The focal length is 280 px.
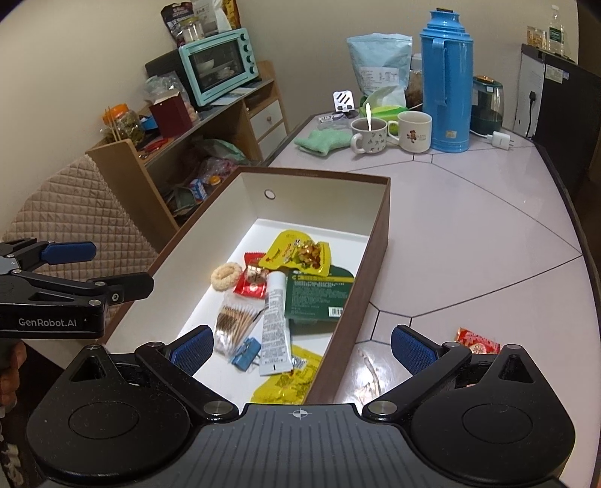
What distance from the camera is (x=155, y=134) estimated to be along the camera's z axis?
93.9cm

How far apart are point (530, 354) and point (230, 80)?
1.399 meters

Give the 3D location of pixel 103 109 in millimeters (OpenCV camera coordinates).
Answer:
(-811, -618, 818)

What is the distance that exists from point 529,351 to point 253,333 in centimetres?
37.7

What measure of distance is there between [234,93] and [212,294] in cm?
105.3

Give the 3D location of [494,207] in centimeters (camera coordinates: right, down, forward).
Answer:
(37.2, -10.1, 43.7)

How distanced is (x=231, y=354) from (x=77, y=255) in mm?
221

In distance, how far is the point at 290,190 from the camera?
0.432 m

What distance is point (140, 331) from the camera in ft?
1.030

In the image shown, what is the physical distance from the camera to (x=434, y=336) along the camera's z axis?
12.41 inches

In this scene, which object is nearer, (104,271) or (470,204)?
(470,204)

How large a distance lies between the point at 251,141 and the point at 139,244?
69.4 cm

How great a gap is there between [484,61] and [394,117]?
2.390 ft

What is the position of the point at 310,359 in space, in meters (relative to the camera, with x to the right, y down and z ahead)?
(0.013, 0.118, 0.319)

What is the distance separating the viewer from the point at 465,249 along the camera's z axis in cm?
39.2

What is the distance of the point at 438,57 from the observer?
0.415 meters

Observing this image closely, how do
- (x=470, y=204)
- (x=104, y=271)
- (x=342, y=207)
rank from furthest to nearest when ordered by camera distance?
(x=104, y=271), (x=470, y=204), (x=342, y=207)

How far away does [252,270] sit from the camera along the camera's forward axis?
0.413m

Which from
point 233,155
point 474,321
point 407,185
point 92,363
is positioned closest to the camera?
point 92,363

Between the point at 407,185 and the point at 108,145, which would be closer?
the point at 407,185

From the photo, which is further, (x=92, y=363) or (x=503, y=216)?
(x=503, y=216)

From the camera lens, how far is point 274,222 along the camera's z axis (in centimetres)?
50.2

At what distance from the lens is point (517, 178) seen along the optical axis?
48.1cm
